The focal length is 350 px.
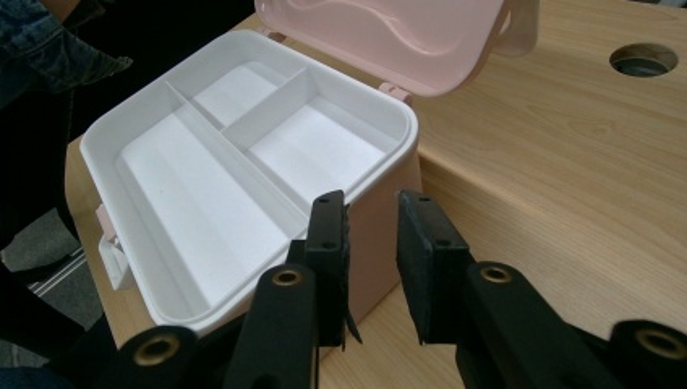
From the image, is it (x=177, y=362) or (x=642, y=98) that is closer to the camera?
(x=177, y=362)

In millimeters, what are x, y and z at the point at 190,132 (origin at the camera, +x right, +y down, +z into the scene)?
(-117, -49, 272)

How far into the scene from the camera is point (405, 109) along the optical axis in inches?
7.26

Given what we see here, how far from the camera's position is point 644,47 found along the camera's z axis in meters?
0.333

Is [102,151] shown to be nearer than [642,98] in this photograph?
Yes

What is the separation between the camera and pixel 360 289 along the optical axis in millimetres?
222

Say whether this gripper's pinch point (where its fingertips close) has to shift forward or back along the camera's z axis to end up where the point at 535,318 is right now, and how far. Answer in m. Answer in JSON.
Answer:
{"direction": "back", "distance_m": 0.055}

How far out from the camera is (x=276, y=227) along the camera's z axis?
0.194 m

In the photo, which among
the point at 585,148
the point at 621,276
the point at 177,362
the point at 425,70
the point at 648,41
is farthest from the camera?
the point at 648,41

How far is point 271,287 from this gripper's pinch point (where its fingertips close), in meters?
0.051

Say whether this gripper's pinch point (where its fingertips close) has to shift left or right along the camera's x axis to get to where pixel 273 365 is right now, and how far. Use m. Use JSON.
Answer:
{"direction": "left", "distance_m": 0.019}

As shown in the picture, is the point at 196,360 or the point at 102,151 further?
the point at 102,151

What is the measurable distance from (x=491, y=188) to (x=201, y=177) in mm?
224

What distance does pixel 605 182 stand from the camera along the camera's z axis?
0.869 feet

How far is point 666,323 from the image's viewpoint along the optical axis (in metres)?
0.206

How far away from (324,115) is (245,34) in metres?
0.119

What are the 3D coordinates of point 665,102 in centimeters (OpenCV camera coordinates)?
(26.8, -7.7, 28.9)

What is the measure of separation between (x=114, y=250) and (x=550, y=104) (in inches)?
14.51

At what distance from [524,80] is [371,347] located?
0.959ft

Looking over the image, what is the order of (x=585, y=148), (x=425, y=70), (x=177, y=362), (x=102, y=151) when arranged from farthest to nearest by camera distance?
1. (x=585, y=148)
2. (x=102, y=151)
3. (x=425, y=70)
4. (x=177, y=362)

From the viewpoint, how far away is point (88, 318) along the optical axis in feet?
3.709

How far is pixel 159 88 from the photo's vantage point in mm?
280

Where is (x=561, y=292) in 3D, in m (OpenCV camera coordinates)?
(0.145, 0.064, 0.230)

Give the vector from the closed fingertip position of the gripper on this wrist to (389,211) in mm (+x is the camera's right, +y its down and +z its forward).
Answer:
(17, 0, 79)

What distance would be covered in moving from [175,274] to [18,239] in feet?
5.985

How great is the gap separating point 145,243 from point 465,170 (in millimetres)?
249

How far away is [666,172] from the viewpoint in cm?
25.6
